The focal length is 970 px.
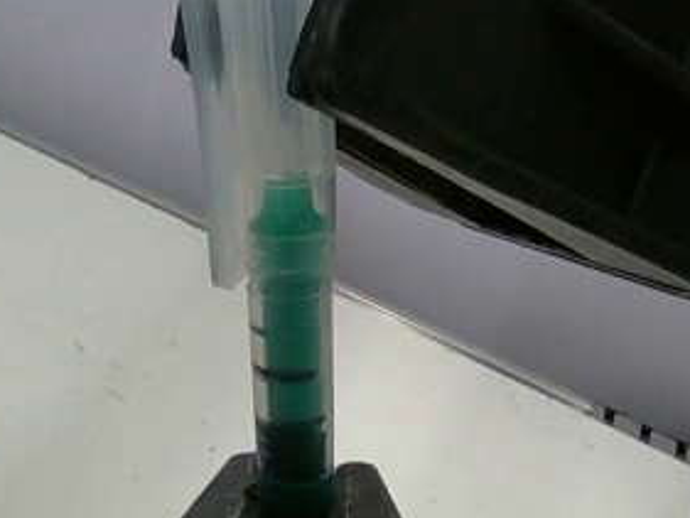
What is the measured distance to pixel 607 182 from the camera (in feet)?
0.442

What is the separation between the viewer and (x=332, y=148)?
0.111 m

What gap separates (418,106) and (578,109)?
0.030 metres

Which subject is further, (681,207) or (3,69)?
(3,69)

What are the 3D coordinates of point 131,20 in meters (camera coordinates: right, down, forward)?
(-0.159, -0.176, 0.744)

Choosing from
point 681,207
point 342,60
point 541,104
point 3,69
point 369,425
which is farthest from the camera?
point 3,69

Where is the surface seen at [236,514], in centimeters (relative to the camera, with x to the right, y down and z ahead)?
(-1.3, 3.1, 11.4)

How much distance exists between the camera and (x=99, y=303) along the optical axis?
2.091ft

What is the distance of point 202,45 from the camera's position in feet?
0.335

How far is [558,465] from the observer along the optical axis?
0.643m

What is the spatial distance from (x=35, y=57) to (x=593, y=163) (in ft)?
2.390

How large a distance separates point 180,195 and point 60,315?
20.7 cm

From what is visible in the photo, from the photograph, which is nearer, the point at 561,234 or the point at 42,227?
the point at 561,234

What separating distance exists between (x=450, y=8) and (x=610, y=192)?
0.043 metres

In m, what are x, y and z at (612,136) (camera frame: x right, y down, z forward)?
(0.036, -0.016, 0.133)

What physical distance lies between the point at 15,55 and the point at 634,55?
744 millimetres

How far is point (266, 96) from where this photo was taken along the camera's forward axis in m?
0.104

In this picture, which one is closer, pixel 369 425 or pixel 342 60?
pixel 342 60

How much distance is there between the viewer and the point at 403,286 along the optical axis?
2.530 ft

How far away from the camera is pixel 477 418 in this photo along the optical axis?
659mm

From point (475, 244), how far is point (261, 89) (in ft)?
2.097

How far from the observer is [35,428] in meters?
0.538

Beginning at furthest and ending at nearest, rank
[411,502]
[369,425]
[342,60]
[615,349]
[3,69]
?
[3,69]
[615,349]
[369,425]
[411,502]
[342,60]
